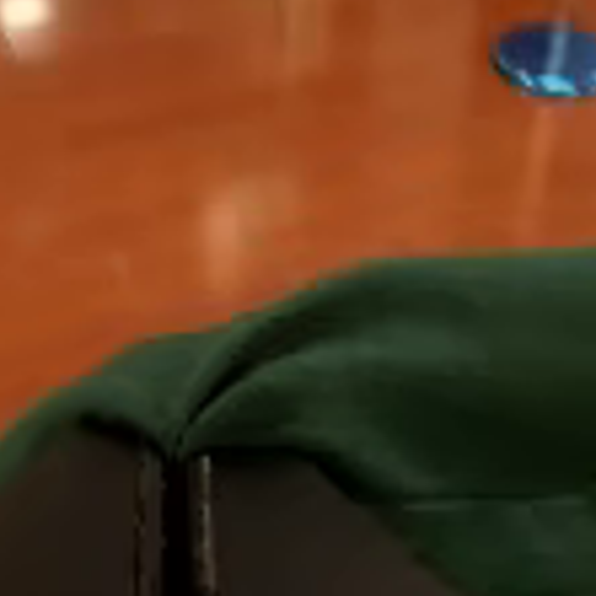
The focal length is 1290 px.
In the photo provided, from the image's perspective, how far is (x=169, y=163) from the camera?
1019 millimetres

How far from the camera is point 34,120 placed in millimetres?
1050

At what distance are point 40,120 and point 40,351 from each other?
262 mm

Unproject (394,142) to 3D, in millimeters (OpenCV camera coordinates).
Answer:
(79, -127, 1058)

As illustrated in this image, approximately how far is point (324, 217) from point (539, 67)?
0.936ft

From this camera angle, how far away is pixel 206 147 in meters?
1.039

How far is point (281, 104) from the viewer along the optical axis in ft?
3.560

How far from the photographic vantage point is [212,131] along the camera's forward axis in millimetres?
1055

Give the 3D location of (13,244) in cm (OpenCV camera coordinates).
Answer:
(-21.0, -3.9, 94.1)

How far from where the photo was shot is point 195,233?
3.161ft

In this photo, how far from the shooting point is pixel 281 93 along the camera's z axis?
43.20 inches

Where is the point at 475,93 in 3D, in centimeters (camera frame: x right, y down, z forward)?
(15.1, -17.5, 111.3)

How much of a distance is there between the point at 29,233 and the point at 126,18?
0.999 feet

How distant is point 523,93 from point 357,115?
0.148 metres

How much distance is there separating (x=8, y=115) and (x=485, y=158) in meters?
0.394

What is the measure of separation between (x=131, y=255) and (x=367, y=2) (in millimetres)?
410

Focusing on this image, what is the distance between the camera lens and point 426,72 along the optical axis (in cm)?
113.1

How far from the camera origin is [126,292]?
2.999 ft
